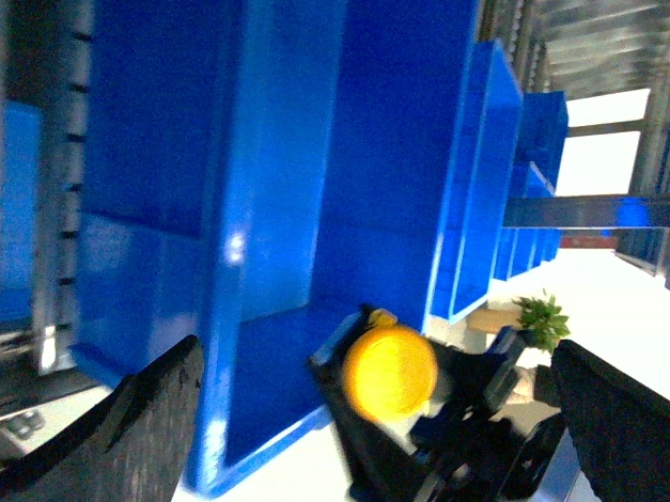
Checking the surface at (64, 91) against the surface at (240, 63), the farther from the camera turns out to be the surface at (64, 91).
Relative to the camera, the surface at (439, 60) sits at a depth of 46.0 centimeters.
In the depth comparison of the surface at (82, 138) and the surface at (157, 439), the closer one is the surface at (157, 439).
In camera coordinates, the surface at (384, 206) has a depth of 51.3 centimeters.
